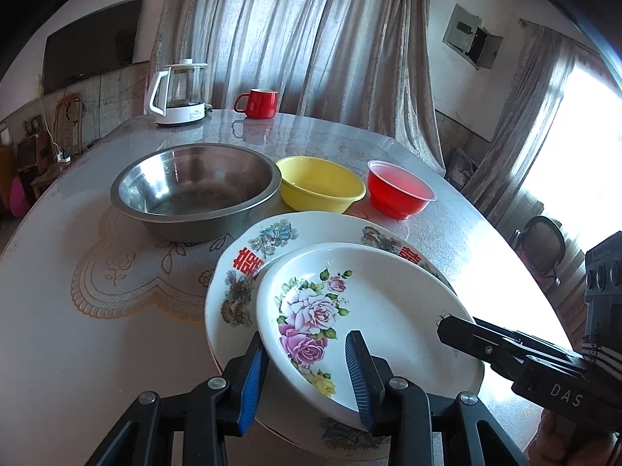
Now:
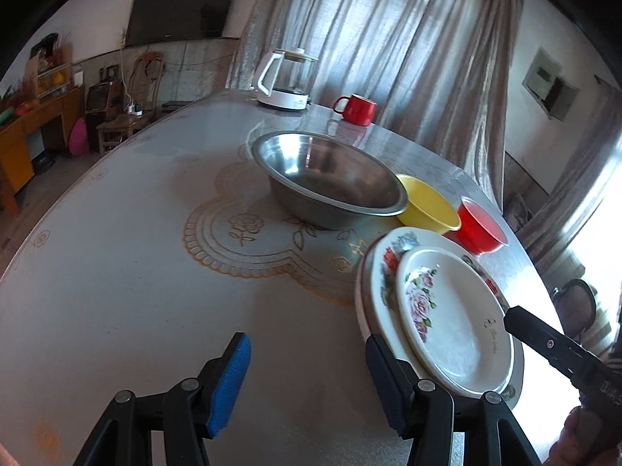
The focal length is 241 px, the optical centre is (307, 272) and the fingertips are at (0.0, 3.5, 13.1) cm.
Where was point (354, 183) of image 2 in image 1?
[228, 182]
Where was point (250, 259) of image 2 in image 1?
[121, 297]
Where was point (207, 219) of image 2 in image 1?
[89, 266]
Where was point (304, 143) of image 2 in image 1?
[167, 160]
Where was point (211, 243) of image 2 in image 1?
[91, 290]
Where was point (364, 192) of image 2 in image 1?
[240, 188]
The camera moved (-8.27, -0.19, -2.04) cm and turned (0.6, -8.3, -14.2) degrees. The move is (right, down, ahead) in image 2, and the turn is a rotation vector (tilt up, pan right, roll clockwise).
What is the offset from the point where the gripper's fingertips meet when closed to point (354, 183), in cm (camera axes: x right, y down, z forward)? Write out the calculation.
Match in image 1: (228, 182)
Lens distortion: too large to triangulate
Estimated depth ≈ 28.5 cm
Right of the camera ≈ 6.0 cm
Down from the camera ≈ -11.3 cm
From the fingertips = (right, down, depth) - fingertips = (6.0, -11.3, 28.5) - (0.0, 3.5, 13.1) = (6.0, -14.8, 15.4) cm
Would the fingertips close on that exact spot? no
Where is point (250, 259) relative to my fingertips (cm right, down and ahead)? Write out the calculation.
Match in image 1: (121, 297)
Lens distortion: too large to triangulate
Estimated depth ≈ 19.4 cm
Right of the camera = (x - centre x) · depth / focal length = (250 - 307) · 19.4 / 241 = -4.6 cm
Down from the camera = (y - centre y) · depth / focal length = (259 - 272) · 19.4 / 241 = -1.0 cm
From the fingertips = (right, down, depth) - fingertips = (-4.6, -1.0, 19.4) - (0.0, 3.5, 13.1) = (-4.6, -4.5, 6.3) cm
Would the fingertips close on that exact spot? no
